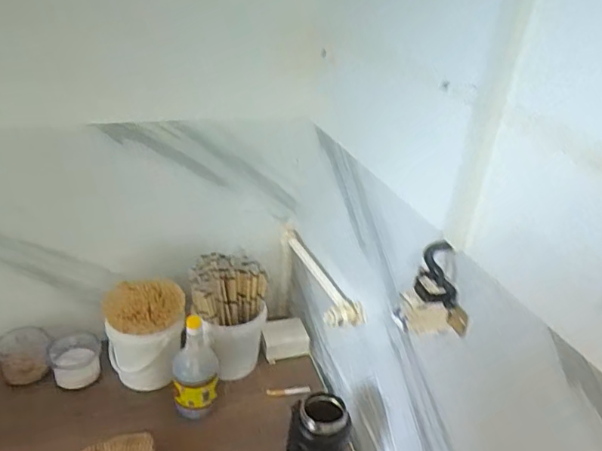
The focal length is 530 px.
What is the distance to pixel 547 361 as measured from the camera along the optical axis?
2.662ft

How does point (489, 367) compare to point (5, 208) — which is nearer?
point (489, 367)

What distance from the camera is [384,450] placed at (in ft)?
3.224

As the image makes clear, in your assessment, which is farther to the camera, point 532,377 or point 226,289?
point 226,289

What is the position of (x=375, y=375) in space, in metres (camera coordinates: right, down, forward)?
(0.168, 0.340, 1.208)

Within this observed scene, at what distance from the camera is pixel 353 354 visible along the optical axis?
1.218 meters

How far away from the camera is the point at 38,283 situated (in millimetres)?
1154

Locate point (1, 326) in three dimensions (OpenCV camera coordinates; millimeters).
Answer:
(-648, 220, 1144)

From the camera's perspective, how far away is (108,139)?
3.403 feet

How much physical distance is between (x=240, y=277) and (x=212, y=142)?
0.291 meters

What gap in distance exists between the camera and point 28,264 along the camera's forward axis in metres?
1.129

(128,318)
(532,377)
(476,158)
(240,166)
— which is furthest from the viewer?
(240,166)

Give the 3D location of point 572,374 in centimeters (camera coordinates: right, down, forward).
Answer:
(28.1, 15.4, 55.8)

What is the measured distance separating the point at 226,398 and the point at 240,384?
0.047 meters

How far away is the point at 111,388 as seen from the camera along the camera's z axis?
1154mm

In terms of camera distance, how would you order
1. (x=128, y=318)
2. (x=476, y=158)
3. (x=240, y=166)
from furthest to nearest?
(x=240, y=166) > (x=128, y=318) > (x=476, y=158)

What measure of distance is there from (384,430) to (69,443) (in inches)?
22.87

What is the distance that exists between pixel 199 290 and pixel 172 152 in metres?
0.292

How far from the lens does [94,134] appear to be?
1017mm

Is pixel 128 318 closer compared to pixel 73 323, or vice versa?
pixel 128 318

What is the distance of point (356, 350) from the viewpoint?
1.217 m

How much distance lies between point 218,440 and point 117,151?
60.9cm

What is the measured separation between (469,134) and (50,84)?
0.664 metres
